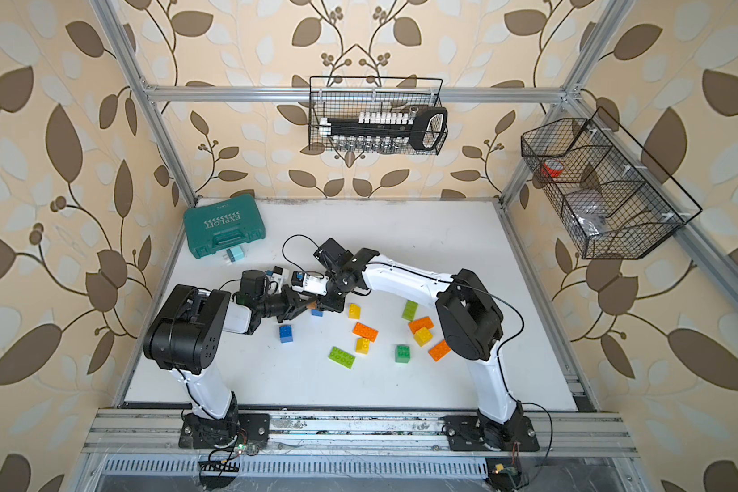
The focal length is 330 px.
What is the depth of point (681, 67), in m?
0.65
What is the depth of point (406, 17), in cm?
80.5
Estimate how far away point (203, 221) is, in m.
1.09
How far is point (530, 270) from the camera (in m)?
1.09
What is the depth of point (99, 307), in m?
0.78
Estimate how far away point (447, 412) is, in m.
0.79
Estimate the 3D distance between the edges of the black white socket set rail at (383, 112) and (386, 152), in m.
0.11
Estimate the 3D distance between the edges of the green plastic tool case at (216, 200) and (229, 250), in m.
0.19
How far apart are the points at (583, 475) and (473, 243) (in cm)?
63.3
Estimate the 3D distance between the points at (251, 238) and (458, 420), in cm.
76.7
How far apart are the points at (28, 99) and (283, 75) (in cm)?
55.7
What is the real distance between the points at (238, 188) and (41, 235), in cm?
66.5
